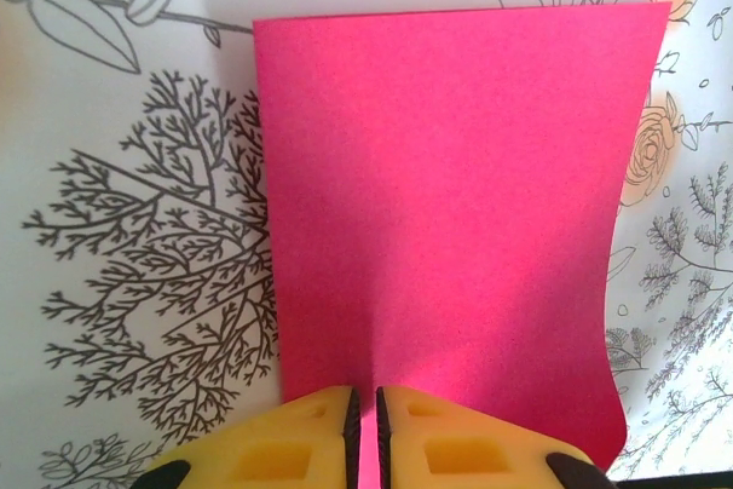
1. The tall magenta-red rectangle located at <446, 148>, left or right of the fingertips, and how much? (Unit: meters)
My estimate is 0.014 m to the right.
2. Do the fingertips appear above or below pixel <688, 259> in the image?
The fingertips appear below pixel <688, 259> in the image.
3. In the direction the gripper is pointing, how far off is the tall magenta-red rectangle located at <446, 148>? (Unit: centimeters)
1.4 cm more.
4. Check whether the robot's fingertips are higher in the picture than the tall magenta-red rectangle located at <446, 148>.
No.
